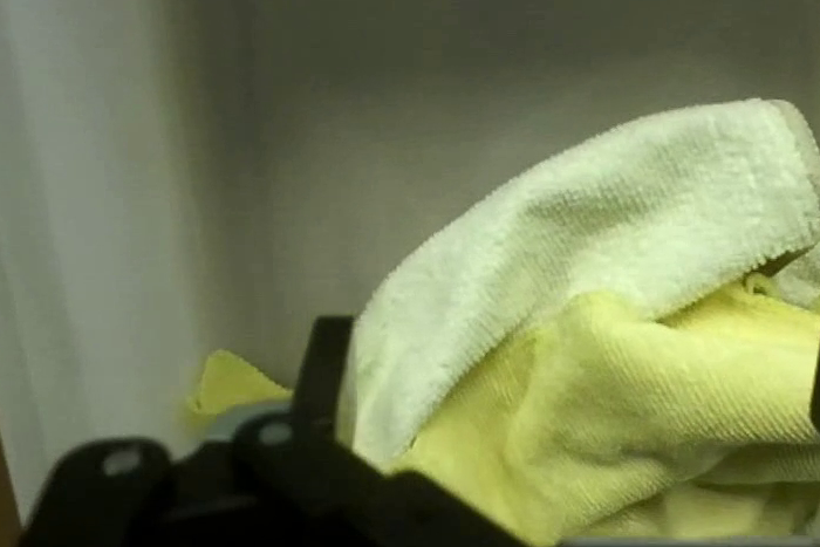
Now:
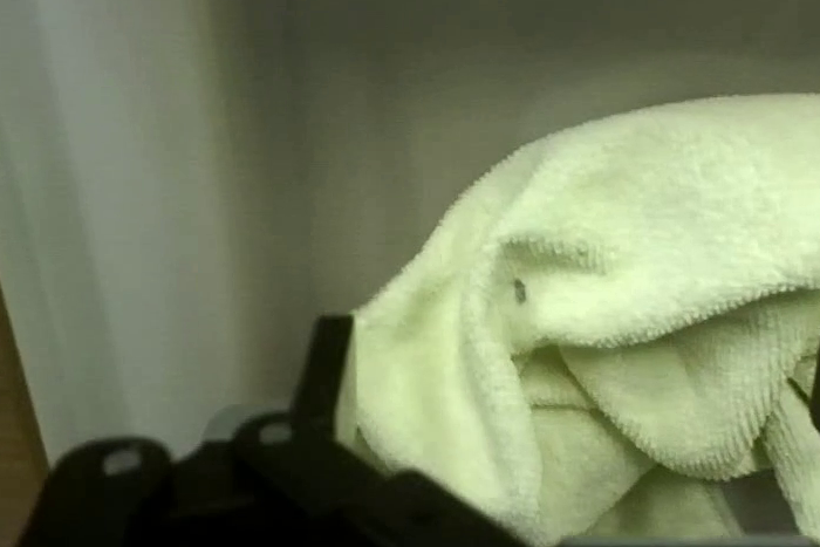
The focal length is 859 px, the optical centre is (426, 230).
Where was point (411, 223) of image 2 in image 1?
[377, 257]
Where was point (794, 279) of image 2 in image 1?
[745, 268]
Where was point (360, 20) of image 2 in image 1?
[320, 63]
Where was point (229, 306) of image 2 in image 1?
[198, 353]
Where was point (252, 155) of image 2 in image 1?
[219, 199]
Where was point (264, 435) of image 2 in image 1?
on the gripper
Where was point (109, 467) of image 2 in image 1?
on the gripper
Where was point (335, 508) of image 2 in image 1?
on the gripper
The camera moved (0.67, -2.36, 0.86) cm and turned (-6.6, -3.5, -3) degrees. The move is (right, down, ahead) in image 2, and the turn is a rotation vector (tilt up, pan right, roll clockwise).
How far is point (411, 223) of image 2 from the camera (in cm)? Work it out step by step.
Match in image 1: (377, 257)
Lens distortion: small
Without the rotation = (377, 257) rotated by (6.6, 3.5, 3) degrees = (431, 157)
Shift in y = 157 − 223 = -66 px
Pixels from centre = 157 − 230 = -73 px
Depth = (focal length × move down − pixels from centre × move ahead) ÷ shift = (859 × (-2.36) − (-73) × 0.86) ÷ (-66) = (-2027.24 − (-62.78)) ÷ (-66) = -1964.46 ÷ (-66) = 29.8 cm
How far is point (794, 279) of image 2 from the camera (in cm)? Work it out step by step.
Match in image 1: (745, 268)
Lens distortion: small
Without the rotation = (745, 268) rotated by (6.6, 3.5, 3) degrees = (806, 187)
Shift in y = 187 − 279 = -92 px
Pixels from centre = 187 − 230 = -43 px
Depth = (focal length × move down − pixels from centre × move ahead) ÷ shift = (859 × (-2.36) − (-43) × 0.86) ÷ (-92) = (-2027.24 − (-36.98)) ÷ (-92) = -1990.26 ÷ (-92) = 21.6 cm
